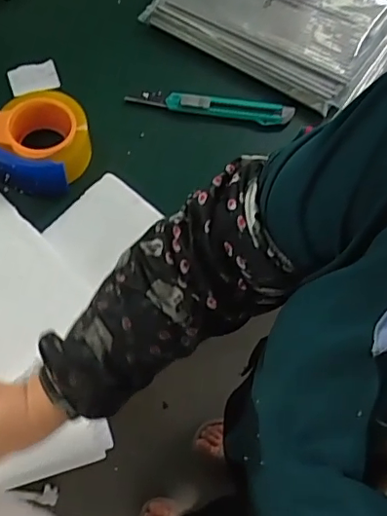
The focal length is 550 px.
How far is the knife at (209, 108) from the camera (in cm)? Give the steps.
Edges: (126, 95), (291, 119)
Real span parallel to the image plane ≈ 20.0 cm
Span in the image = sqrt((291 - 126)^2 + (119 - 95)^2) = 167 px
Distance from the camera = focal length * real span / span in the image = 550 * 20.0 / 167 = 65.9 cm
